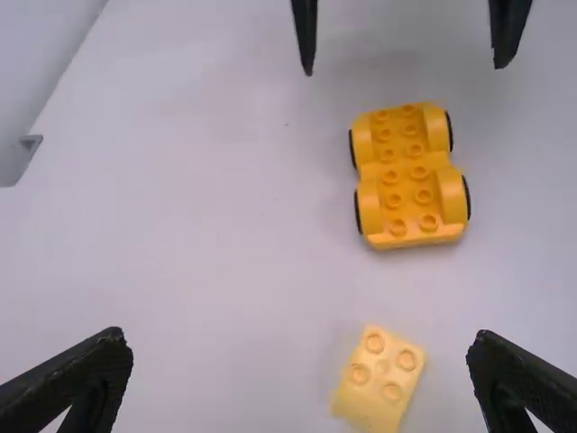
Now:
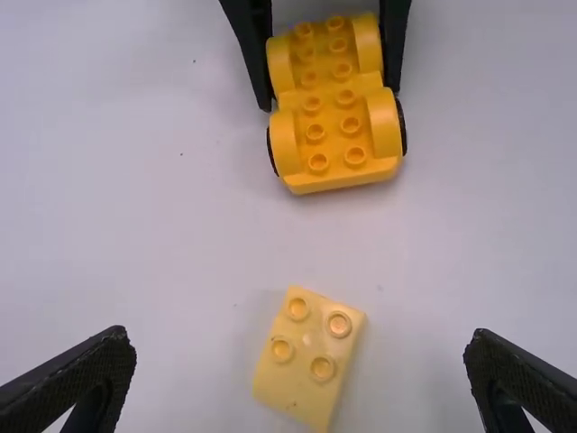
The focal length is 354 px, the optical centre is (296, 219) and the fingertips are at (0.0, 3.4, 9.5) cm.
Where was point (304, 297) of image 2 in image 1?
[380, 334]
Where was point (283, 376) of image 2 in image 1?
[360, 395]
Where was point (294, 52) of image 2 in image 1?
[374, 132]
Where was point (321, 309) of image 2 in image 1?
[393, 345]
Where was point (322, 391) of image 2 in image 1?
[391, 409]
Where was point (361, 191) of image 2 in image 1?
[431, 250]
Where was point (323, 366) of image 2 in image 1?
[393, 390]
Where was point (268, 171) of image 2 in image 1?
[350, 227]
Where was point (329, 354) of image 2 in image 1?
[398, 382]
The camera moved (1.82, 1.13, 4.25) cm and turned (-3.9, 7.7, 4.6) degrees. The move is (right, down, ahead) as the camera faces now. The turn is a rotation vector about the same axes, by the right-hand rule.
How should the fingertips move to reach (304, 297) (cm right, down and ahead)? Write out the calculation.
In image 1: (380, 334)
Lens distortion: small
With the camera's turn undone = (380, 334) rotated by (3.9, -7.7, -4.6) degrees = (338, 301)
Shift in x = 338 - 304 = 34 px
Pixels from centre = 338 - 296 = 42 px
Depth = (focal length · move right - pixels from centre · move ahead) / shift = (354 · 1.82 - 42 · 4.25) / 34 = (644.28 - 178.5) / 34 = 465.78 / 34 = 13.7 cm
Right of the camera = (x - centre x) · depth / focal length = (304 - 296) · 13.7 / 354 = 0.3 cm
Down from the camera = (y - centre y) · depth / focal length = (297 - 219) · 13.7 / 354 = 3.0 cm
Offset = (right, down, depth) - fingertips = (0.3, 3.0, 13.7) - (0.0, 3.4, 9.5) = (0.3, -0.4, 4.2) cm
Between the fingers? no
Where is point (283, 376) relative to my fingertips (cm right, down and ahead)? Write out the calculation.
In image 1: (360, 395)
Lens distortion: small
With the camera's turn undone = (360, 395) rotated by (3.9, -7.7, -4.6) degrees = (323, 360)
Shift in x = 323 - 283 = 40 px
Pixels from centre = 323 - 296 = 27 px
Depth = (focal length · move right - pixels from centre · move ahead) / shift = (354 · 1.82 - 27 · 4.25) / 40 = (644.28 - 114.75) / 40 = 529.53 / 40 = 13.2 cm
Right of the camera = (x - centre x) · depth / focal length = (283 - 296) · 13.2 / 354 = -0.5 cm
Down from the camera = (y - centre y) · depth / focal length = (376 - 219) · 13.2 / 354 = 5.9 cm
Offset = (right, down, depth) - fingertips = (-0.5, 5.9, 13.2) - (0.0, 3.4, 9.5) = (-0.5, 2.5, 3.7) cm
Between the fingers? no
